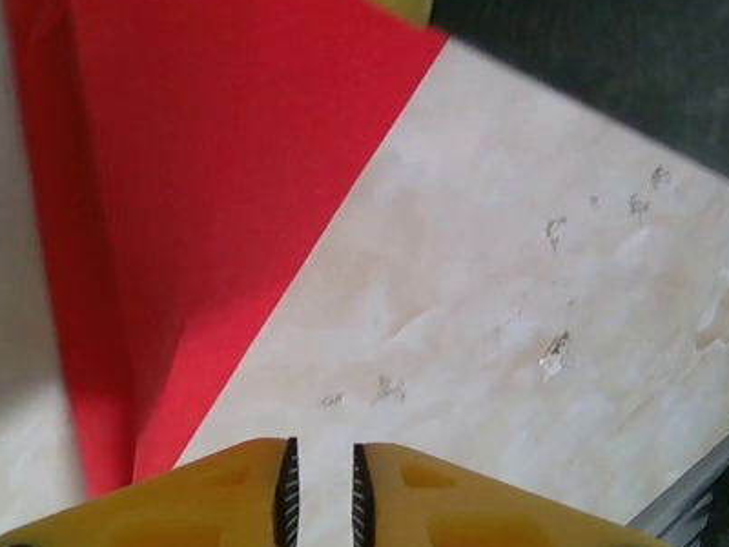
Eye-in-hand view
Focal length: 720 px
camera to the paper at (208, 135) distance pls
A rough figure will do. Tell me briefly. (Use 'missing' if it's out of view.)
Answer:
102 mm from the camera.
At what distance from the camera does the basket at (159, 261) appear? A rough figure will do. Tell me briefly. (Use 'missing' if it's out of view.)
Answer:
missing
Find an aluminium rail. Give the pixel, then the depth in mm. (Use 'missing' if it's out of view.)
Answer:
(680, 504), 318 mm
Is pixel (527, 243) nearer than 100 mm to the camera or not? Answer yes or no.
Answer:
No
